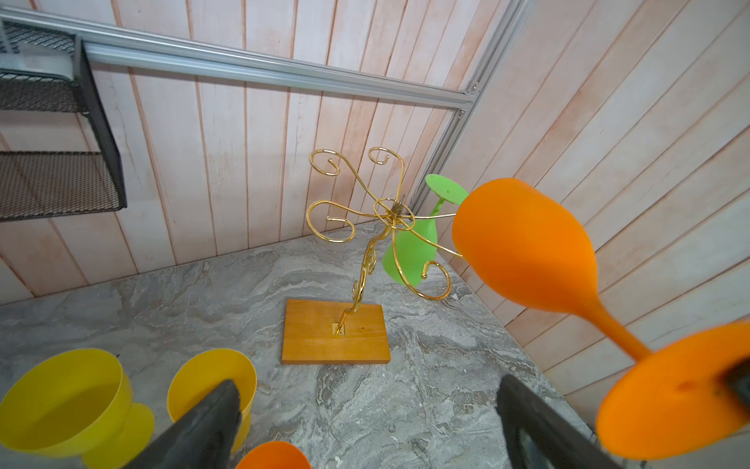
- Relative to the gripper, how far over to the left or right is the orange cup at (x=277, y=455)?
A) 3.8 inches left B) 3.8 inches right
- A
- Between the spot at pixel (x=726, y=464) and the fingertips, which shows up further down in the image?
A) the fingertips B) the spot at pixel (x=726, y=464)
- B
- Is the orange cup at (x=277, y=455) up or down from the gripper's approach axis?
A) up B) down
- B
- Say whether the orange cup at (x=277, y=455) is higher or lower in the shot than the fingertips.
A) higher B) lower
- B
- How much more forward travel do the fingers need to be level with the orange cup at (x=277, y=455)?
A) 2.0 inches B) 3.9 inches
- B
